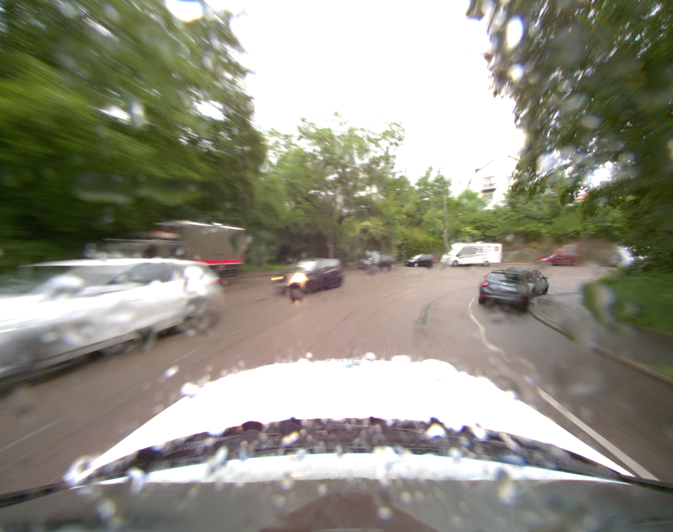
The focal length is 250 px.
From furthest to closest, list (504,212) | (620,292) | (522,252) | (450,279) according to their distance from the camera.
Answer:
(504,212) → (522,252) → (450,279) → (620,292)

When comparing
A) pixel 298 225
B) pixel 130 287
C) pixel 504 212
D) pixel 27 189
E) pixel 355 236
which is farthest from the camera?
pixel 504 212

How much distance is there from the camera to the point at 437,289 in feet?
45.5

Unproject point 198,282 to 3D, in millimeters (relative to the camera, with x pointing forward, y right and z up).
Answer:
(5752, -3263, -407)

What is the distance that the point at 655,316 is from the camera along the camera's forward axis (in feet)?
19.5

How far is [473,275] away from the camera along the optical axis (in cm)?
2236

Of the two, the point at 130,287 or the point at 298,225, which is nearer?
the point at 130,287

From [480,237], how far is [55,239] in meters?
40.8

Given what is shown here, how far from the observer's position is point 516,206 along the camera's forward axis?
4010 centimetres

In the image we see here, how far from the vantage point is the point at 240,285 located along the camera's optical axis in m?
13.0

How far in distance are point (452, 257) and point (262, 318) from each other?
92.4 feet

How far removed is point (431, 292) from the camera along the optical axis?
12604 mm

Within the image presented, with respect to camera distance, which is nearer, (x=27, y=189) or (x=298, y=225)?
(x=27, y=189)

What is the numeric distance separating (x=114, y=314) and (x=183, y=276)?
1.48 meters

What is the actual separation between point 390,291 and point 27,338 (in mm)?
11180

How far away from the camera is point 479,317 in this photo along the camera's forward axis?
7593 millimetres

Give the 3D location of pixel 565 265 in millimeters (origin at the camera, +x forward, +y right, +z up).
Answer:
(31035, 27637, -176)

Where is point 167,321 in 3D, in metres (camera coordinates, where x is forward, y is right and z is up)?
(4.92, -3.40, -1.09)

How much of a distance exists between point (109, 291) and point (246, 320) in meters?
2.71

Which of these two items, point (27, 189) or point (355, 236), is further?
point (355, 236)

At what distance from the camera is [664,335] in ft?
17.7

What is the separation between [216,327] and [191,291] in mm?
999

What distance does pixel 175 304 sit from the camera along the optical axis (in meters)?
5.09
